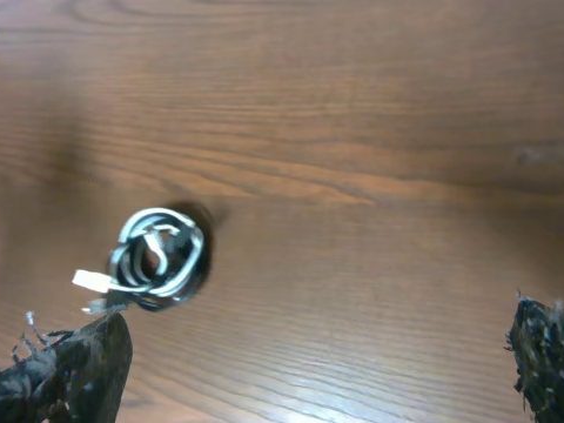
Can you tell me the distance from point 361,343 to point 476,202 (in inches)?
5.12

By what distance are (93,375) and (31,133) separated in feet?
1.599

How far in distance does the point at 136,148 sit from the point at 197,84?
3.60 inches

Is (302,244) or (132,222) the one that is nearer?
(302,244)

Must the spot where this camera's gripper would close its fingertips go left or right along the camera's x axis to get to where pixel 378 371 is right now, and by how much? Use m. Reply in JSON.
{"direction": "right", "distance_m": 0.060}

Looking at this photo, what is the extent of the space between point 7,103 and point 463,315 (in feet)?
1.905

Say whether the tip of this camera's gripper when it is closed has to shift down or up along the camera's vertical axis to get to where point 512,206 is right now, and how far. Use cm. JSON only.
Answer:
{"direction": "up", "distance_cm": 3.8}

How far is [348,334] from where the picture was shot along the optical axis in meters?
0.273

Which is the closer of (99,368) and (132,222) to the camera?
(99,368)

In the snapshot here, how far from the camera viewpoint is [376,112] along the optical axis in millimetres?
311

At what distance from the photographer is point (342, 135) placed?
317mm

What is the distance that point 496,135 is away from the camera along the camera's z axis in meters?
0.269

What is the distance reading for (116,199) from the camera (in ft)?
1.294

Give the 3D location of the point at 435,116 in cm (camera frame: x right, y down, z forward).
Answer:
(12.1, -7.4, 29.1)

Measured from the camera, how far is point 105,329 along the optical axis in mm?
88

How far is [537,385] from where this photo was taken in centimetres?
8.1

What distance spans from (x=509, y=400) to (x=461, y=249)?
97 millimetres

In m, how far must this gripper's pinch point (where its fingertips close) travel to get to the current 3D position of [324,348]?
0.196

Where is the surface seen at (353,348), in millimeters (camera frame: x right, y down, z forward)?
(51, 98, 270)

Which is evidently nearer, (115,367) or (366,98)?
(115,367)

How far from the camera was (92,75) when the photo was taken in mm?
463

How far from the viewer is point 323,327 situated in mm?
282

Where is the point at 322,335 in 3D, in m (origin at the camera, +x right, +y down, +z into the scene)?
(0.030, 0.092, 0.280)

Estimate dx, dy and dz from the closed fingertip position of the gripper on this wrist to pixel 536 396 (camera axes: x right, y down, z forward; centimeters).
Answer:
(5.1, 0.8, -1.3)

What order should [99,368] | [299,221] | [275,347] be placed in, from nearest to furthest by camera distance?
[99,368] → [275,347] → [299,221]

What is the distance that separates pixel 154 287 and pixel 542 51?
0.356m

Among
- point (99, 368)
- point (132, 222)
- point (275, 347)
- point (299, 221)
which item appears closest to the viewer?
point (99, 368)
